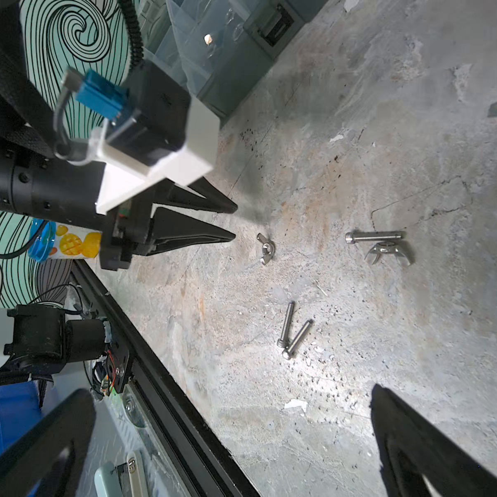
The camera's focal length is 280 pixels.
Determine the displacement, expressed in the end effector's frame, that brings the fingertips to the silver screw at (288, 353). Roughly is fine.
right: 5 cm, down: 9 cm and forward: 11 cm
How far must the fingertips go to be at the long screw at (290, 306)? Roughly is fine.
15 cm
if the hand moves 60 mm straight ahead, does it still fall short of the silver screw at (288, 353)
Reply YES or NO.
YES
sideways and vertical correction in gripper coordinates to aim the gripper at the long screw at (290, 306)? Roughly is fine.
right: 5 cm and down: 6 cm
